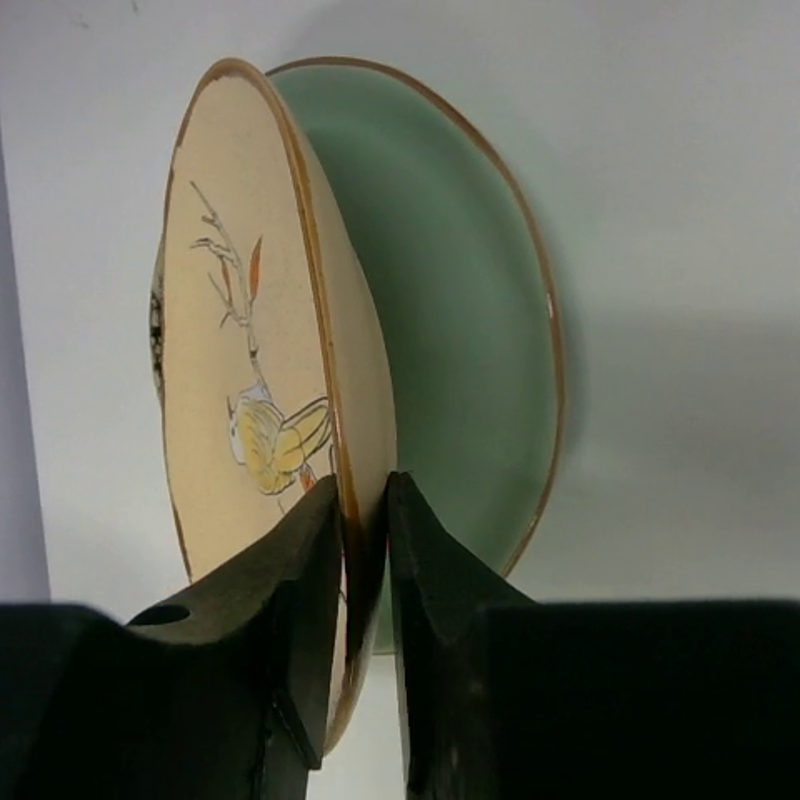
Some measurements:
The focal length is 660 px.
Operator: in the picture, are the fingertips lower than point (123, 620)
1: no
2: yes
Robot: 1
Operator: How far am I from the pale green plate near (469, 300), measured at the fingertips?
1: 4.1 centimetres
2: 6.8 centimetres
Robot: 2
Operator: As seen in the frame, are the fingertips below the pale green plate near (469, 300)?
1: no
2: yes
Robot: 2
